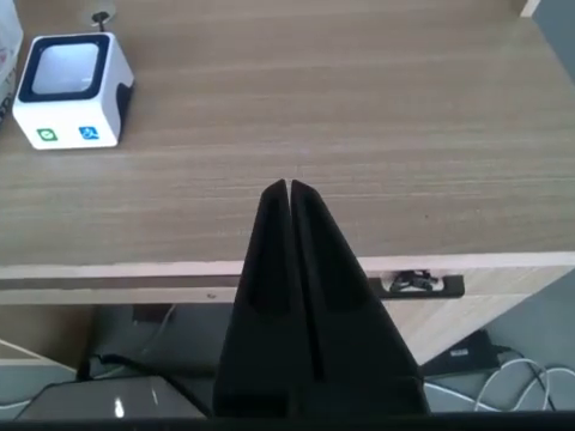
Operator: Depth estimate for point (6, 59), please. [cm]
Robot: Roughly 44.4 cm.
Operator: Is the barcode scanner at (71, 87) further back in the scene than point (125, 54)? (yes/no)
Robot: no
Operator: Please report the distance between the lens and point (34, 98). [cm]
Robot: About 37.2 cm.
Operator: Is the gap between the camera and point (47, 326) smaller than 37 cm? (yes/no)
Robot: no
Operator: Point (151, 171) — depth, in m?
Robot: Roughly 0.407 m from the viewpoint.
